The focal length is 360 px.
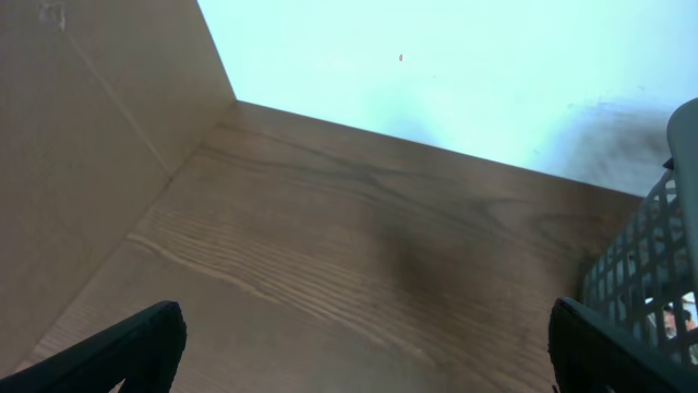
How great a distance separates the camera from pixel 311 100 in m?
0.676

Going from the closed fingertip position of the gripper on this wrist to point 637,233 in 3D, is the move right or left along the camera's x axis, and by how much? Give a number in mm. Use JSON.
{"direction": "right", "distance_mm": 273}

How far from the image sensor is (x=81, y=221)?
49.9 centimetres

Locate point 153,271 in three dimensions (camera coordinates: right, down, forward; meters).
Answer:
(-0.303, 0.114, 0.538)

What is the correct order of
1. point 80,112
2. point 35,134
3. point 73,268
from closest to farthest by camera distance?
point 35,134 → point 80,112 → point 73,268

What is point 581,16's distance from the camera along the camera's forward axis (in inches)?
15.81

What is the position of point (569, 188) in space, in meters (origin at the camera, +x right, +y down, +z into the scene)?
(0.358, -0.014, 0.576)

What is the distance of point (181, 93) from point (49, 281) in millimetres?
342

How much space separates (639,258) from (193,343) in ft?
1.702

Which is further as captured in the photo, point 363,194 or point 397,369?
point 363,194

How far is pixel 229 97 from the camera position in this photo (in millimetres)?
730

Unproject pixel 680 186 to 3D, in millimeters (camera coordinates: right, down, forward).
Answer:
(233, -8, 249)

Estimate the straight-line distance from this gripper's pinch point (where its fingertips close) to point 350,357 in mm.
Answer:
395

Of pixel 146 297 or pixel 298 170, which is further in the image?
pixel 298 170

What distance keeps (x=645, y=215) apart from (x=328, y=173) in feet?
1.436

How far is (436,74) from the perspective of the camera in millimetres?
531

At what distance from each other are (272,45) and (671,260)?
593 millimetres

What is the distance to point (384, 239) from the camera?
1.788 ft

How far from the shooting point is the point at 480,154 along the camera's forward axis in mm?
621

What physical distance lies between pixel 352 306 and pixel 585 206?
397mm

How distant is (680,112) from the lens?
0.279 m

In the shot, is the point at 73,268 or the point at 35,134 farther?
the point at 73,268

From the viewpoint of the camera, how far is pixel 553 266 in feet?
1.650

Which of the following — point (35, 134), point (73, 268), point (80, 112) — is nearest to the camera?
point (35, 134)

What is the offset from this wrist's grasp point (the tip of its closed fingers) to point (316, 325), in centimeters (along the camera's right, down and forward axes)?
(-4.6, 14.0, 38.1)

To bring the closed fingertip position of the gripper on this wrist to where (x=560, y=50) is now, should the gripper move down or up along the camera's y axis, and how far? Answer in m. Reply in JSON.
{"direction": "up", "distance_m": 0.216}

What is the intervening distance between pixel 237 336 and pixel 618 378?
0.482 metres
